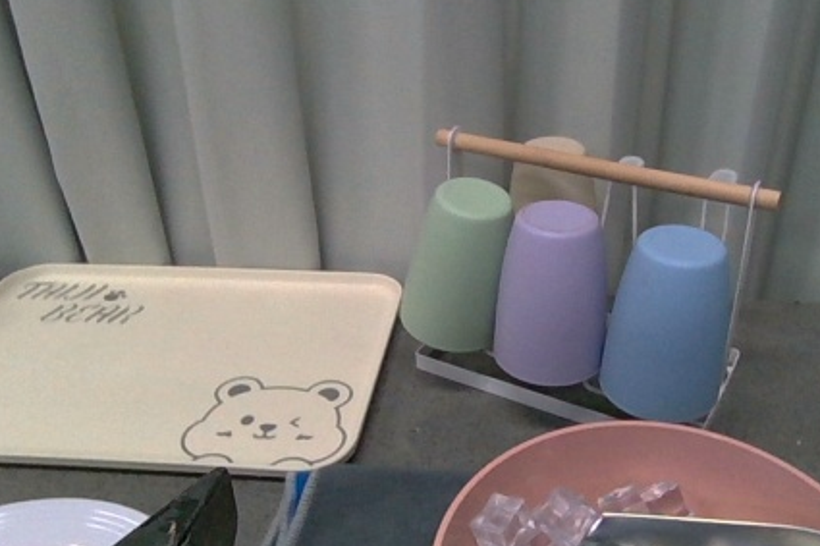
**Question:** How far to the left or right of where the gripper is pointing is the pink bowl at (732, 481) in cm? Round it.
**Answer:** 12cm right

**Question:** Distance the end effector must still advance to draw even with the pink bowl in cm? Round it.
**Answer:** 22cm

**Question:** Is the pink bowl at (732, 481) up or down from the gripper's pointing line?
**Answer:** down

